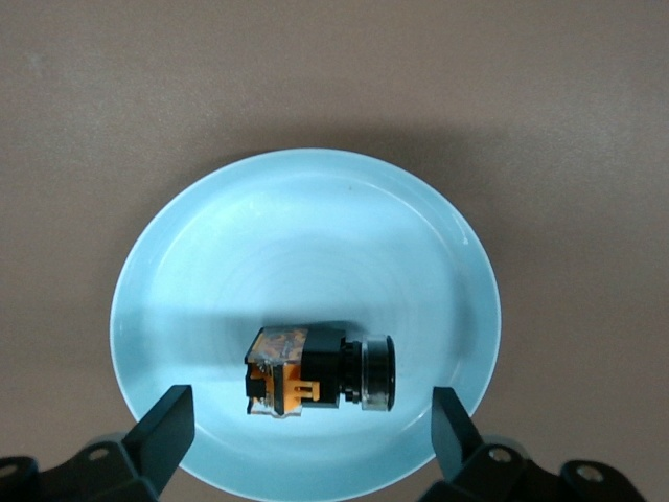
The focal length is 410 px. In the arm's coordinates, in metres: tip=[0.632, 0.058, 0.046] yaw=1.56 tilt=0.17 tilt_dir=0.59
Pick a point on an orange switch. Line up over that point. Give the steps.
Orange switch: pixel (319, 373)
Going straight down, the gripper lands at: (311, 390)
Gap right in the picture ≈ 0.003 m
Gap up in the picture ≈ 0.008 m
Picture right, in the arm's axes = (cos(yaw), sin(yaw)) = (cos(1.56), sin(1.56)) = (0.011, 1.000)
Picture up, in the arm's axes = (-sin(yaw), cos(yaw)) = (-1.000, 0.011)
Move = gap right * picture right + gap up * picture up = 0.003 * (0.011, 1.000) + 0.008 * (-1.000, 0.011) = (-0.008, 0.003) m
Goal = tip + move = (0.632, 0.058) + (-0.008, 0.003) = (0.624, 0.061) m
Length of the move = sqrt((-0.008)^2 + 0.003^2) = 0.009 m
Lined up before moving (within 0.02 m)? 0.009 < 0.02, so yes
